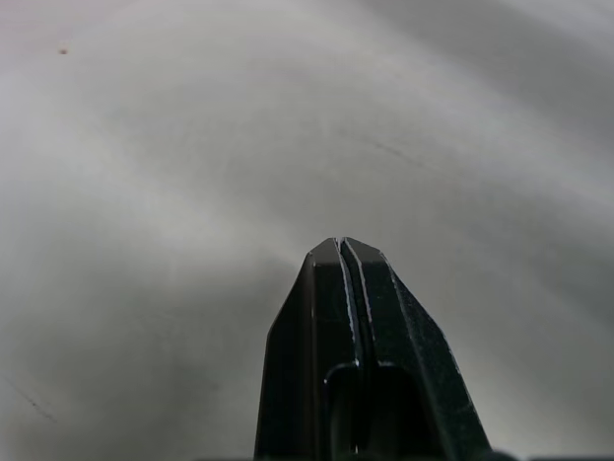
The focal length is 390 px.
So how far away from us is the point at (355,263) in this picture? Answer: 7.6 cm
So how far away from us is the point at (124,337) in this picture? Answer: 11.0 cm
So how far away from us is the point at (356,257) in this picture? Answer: 7.7 cm
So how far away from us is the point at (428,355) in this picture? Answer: 6.1 cm
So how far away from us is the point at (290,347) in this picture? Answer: 6.3 cm
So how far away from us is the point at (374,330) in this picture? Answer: 6.3 cm
